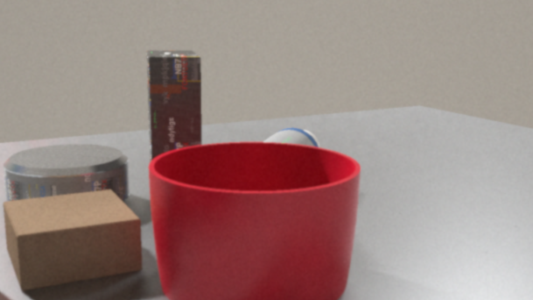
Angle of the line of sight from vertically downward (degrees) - 77°
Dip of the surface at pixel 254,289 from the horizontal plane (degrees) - 84°
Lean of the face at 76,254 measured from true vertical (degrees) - 0°
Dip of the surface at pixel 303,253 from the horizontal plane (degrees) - 86°
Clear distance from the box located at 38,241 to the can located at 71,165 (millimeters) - 40mm
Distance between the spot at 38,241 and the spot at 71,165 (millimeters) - 123mm
